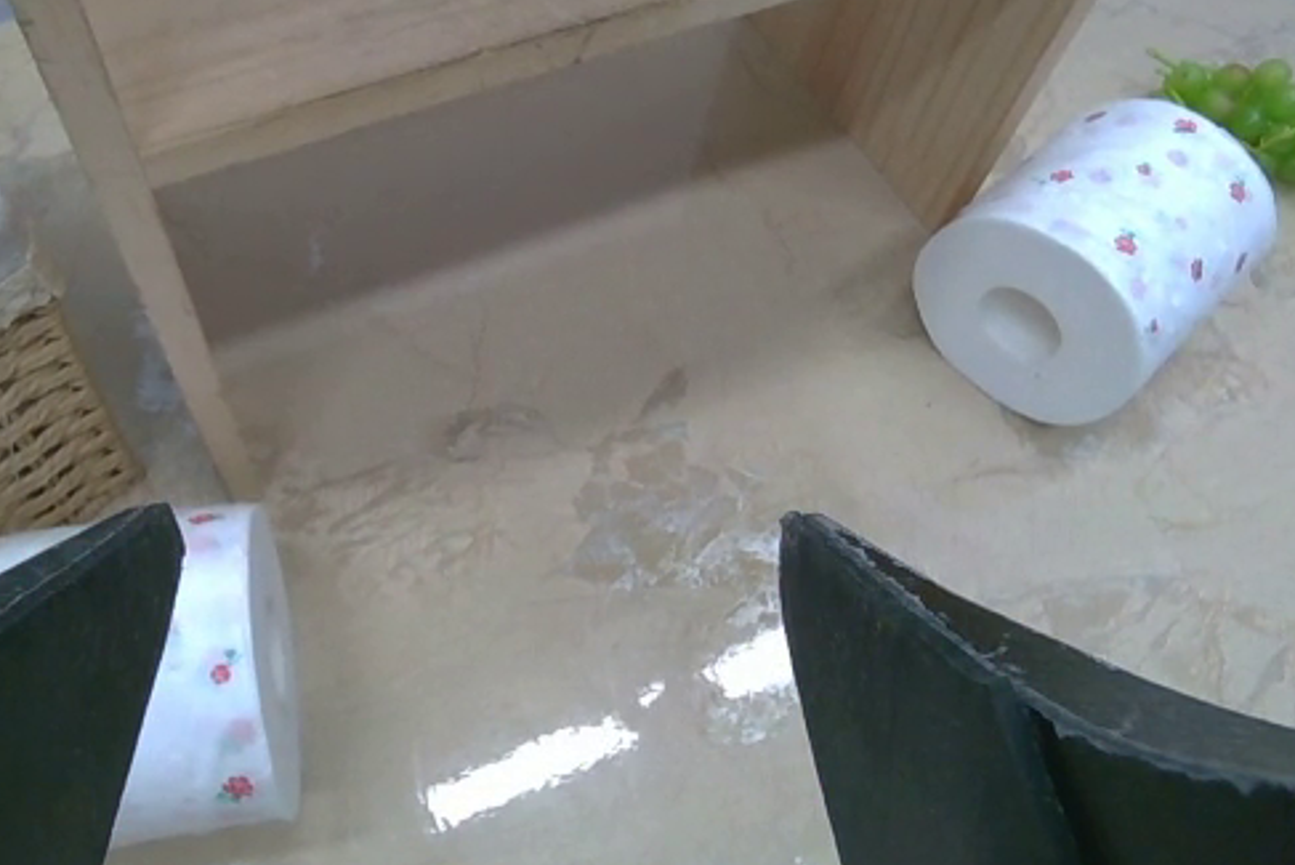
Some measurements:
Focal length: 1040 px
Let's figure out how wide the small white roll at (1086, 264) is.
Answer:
99 mm
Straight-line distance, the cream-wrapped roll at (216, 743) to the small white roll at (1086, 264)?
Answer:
372 mm
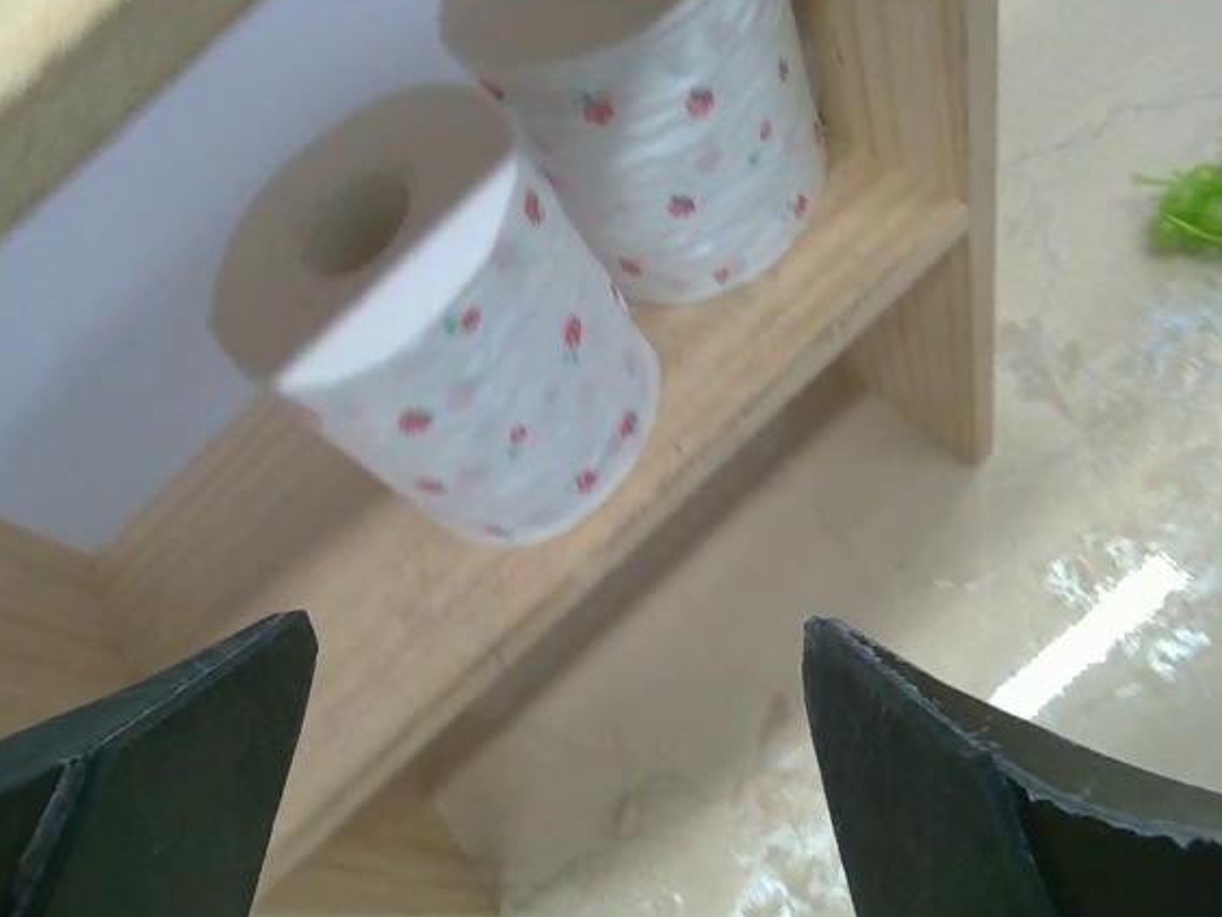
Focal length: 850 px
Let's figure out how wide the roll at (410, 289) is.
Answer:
96 mm
